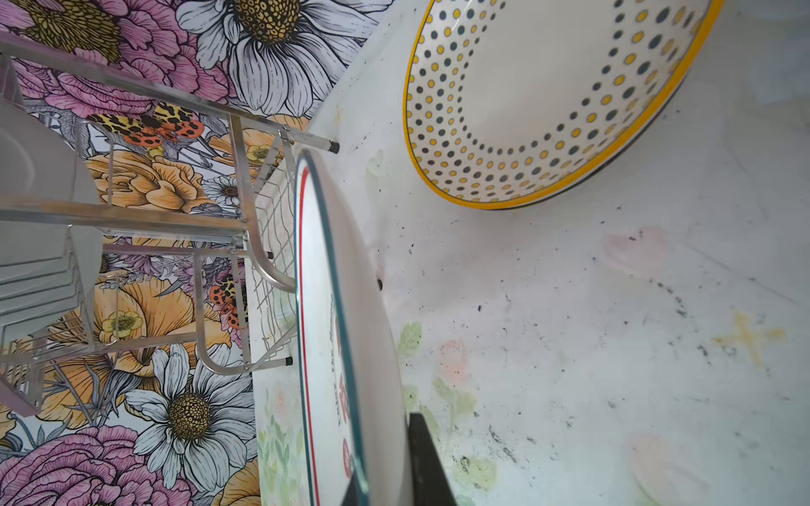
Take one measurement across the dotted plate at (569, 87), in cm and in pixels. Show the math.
Actual size ~ 19.2 cm
Edges: (404, 104), (664, 104)
Apparent size = 664 - 404 = 260 px
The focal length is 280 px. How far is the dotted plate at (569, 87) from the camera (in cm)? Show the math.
Depth = focal length * actual size / apparent size = 280 * 19.2 / 260 = 20.7 cm
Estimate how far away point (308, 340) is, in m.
0.204
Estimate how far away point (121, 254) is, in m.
0.685
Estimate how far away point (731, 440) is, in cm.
15.8
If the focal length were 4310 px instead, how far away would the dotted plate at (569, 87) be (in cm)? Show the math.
Depth = focal length * actual size / apparent size = 4310 * 19.2 / 260 = 318.3 cm
